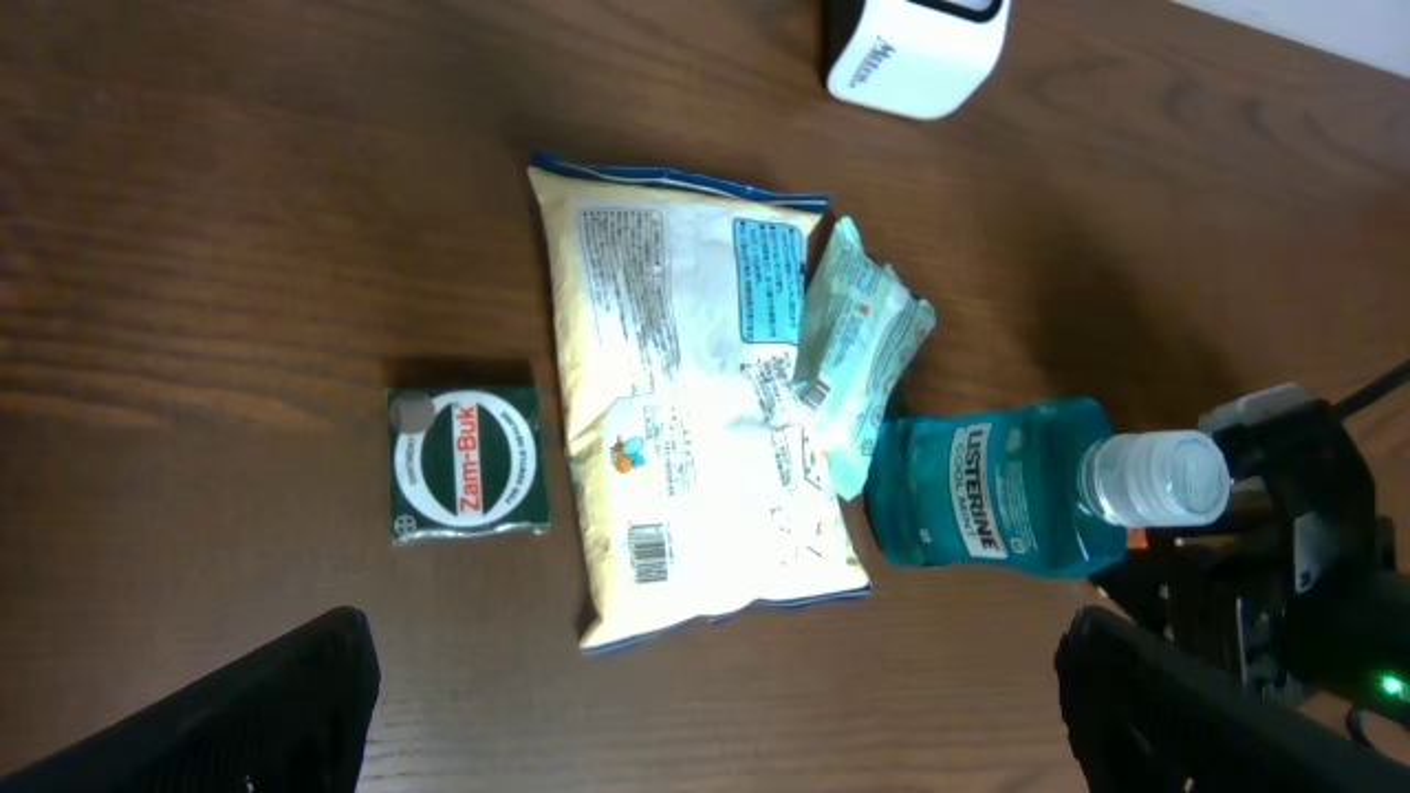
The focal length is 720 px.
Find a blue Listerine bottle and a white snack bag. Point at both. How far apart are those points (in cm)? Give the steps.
Blue Listerine bottle: pixel (1016, 487), depth ≈ 28.9 cm
White snack bag: pixel (701, 485), depth ≈ 30.7 cm
Offset across the image ≈ 12.8 cm
Depth offset = 30.7 - 28.9 = 1.8 cm
Total distance = √(offset across the image² + depth offset²) = √(12.8² + 1.8²) = 12.9 cm
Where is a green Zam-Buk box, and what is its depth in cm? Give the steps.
Position in the image: (468, 432)
Opposite edges: (394, 466), (544, 463)
Apparent size = √((544 - 394)² + (466 - 463)²) = 150 px
Actual size ≈ 5.8 cm
Distance from the camera = focal length × actual size / apparent size = 720 × 5.8 / 150 = 27.8 cm
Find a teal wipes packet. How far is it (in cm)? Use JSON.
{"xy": [869, 322], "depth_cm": 36.1}
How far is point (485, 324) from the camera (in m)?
0.327
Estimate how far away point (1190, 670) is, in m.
0.074
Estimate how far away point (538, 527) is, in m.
0.299
